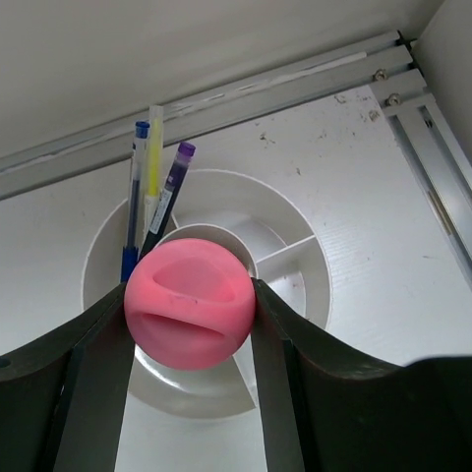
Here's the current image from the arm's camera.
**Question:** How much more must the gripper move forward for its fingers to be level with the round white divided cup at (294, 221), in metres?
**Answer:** 0.09

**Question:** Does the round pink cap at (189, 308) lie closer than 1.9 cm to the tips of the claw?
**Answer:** no

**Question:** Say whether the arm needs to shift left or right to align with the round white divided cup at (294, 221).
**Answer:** right

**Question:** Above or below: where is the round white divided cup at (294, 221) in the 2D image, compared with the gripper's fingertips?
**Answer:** above

